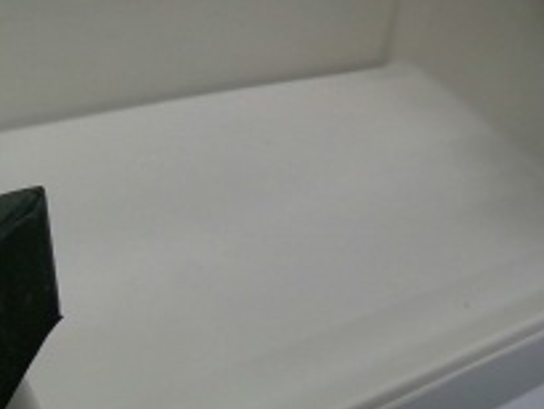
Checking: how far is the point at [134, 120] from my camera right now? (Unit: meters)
The point at [134, 120] lies at roughly 0.284 meters from the camera.
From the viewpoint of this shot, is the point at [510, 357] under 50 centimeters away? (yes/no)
Yes
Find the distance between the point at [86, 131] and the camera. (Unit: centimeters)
Along the camera's viewing axis, the point at [86, 131] is 27.4 centimeters out.
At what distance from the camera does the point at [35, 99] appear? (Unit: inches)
The distance between the lens and the point at [35, 99] is 10.5 inches.
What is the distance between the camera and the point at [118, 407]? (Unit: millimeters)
The camera is separated from the point at [118, 407] by 171 millimeters.
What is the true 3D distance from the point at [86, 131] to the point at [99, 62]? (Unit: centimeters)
A string stretched from the point at [86, 131] to the point at [99, 62] would measure 3.4 centimeters.
